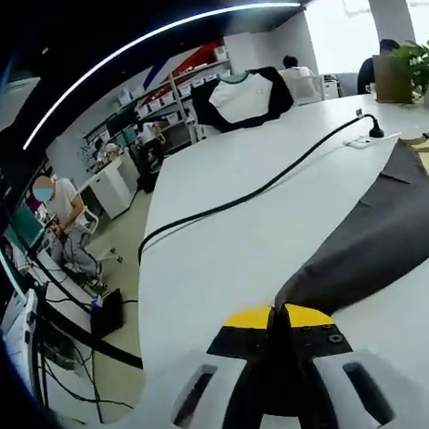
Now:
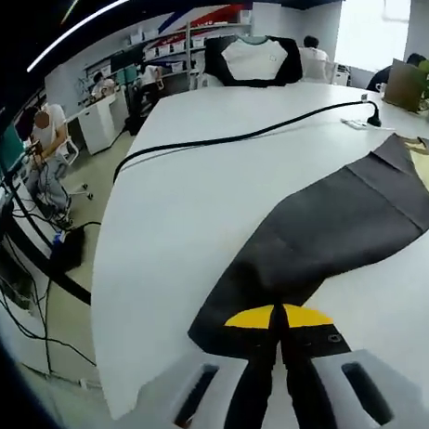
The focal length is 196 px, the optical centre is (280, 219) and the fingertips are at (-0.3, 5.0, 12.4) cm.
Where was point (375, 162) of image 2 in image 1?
[388, 182]
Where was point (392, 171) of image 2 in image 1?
[407, 186]
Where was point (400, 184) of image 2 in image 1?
[418, 201]
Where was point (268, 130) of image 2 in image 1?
[278, 178]
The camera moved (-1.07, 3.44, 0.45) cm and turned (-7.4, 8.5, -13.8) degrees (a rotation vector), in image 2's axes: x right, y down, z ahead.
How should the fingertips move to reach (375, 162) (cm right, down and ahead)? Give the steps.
Match in image 1: (388, 182)
Lens distortion: too large to triangulate
Depth ≈ 26.2 cm
Right of the camera ≈ 14.4 cm
Down from the camera ≈ -8.6 cm
Offset = (right, down, depth) - fingertips = (14.4, -8.6, 26.2) - (-0.3, 5.0, 12.4) = (14.7, -13.6, 13.8) cm
Is that point where the fingertips would close? no
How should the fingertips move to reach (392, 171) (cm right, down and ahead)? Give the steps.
Match in image 1: (407, 186)
Lens distortion: too large to triangulate
Depth ≈ 24.8 cm
Right of the camera ≈ 16.5 cm
Down from the camera ≈ -7.0 cm
Offset = (right, down, depth) - fingertips = (16.5, -7.0, 24.8) - (-0.3, 5.0, 12.4) = (16.8, -12.0, 12.4) cm
Is that point where the fingertips would close? no
